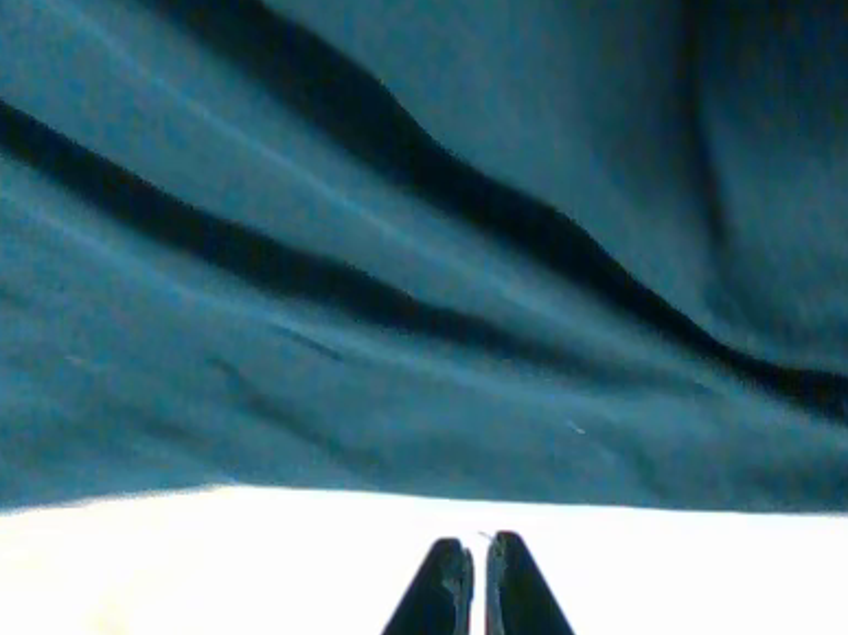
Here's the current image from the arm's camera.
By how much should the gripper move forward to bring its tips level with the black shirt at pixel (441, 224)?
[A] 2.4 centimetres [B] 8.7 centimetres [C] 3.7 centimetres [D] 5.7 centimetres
B
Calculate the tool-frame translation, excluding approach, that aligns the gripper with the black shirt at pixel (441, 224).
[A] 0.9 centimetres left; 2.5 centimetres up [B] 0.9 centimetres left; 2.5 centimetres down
A
